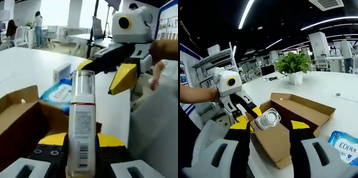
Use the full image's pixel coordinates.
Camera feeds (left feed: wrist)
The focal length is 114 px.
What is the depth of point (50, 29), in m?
4.082
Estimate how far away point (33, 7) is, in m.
4.265
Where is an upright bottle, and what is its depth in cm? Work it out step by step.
Location: (82, 123)
Opposite edges: (68, 124), (95, 124)
Span in the image = 95 − 68 = 27 px
Physical span ≈ 2.6 cm
Depth = focal length × physical span / span in the image = 114 × 2.6 / 27 = 11.0 cm
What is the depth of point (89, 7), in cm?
390.5
